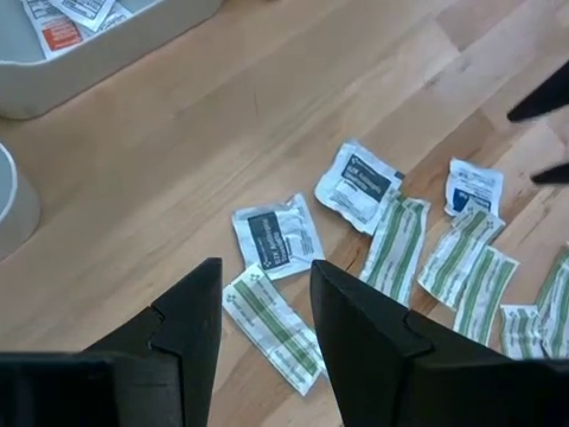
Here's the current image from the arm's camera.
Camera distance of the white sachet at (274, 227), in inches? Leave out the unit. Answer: 10.1
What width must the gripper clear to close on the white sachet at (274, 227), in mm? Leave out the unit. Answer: 54
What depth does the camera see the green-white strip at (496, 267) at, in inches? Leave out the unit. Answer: 11.6
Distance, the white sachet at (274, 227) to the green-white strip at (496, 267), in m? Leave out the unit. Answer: 0.184
